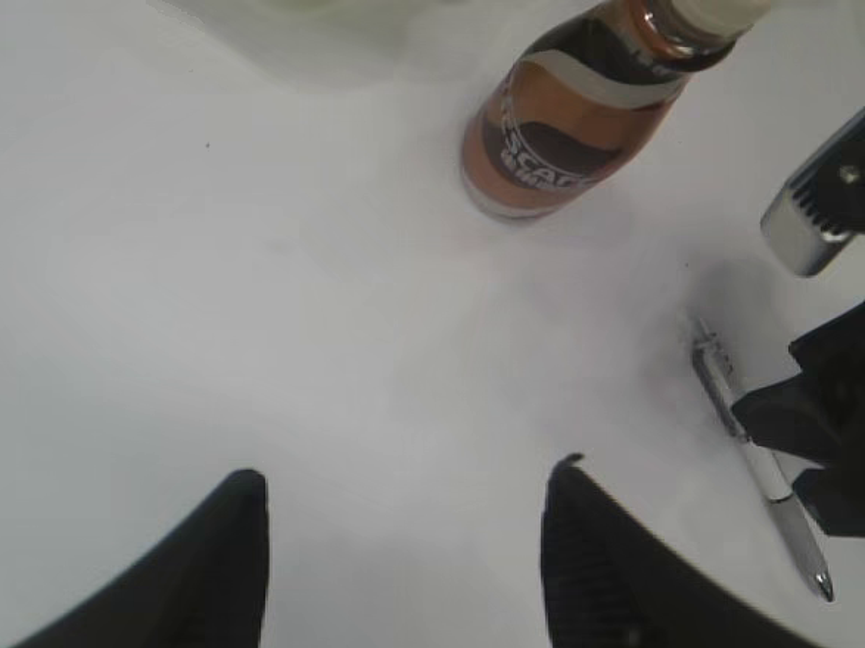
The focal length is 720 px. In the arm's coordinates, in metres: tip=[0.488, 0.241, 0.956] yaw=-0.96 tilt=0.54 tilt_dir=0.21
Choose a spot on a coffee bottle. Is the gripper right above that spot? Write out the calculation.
Coffee bottle: at (591, 89)
Spot straight below the gripper: (295, 458)
Error right in the picture: about 0.082 m
Error up in the picture: about 0.124 m
Picture right, in the arm's axes = (cos(yaw), sin(yaw)) = (cos(-0.96), sin(-0.96)) = (0.574, -0.819)
Picture up, in the arm's axes = (-sin(yaw), cos(yaw)) = (0.819, 0.574)
Move = error right * picture right + error up * picture up = 0.082 * (0.574, -0.819) + 0.124 * (0.819, 0.574) = (0.149, 0.004) m
New position = tip + move = (0.488, 0.241) + (0.149, 0.004) = (0.637, 0.245) m
Length of the move = sqrt(0.149^2 + 0.004^2) = 0.149 m
Lined up (within 0.02 m)? 0.149 >= 0.02, so no
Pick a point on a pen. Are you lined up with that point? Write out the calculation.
Pen: at (709, 360)
Spot straight below the gripper: (295, 458)
Error right in the picture: about 0.194 m
Error up in the picture: about 0.046 m
Picture right, in the arm's axes = (cos(yaw), sin(yaw)) = (cos(-0.96), sin(-0.96)) = (0.574, -0.819)
Picture up, in the arm's axes = (-sin(yaw), cos(yaw)) = (0.819, 0.574)
Move = error right * picture right + error up * picture up = 0.194 * (0.574, -0.819) + 0.046 * (0.819, 0.574) = (0.149, -0.132) m
New position = tip + move = (0.488, 0.241) + (0.149, -0.132) = (0.637, 0.109) m
Length of the move = sqrt(0.149^2 + (-0.132)^2) = 0.199 m
Lined up (within 0.02 m)? 0.199 >= 0.02, so no
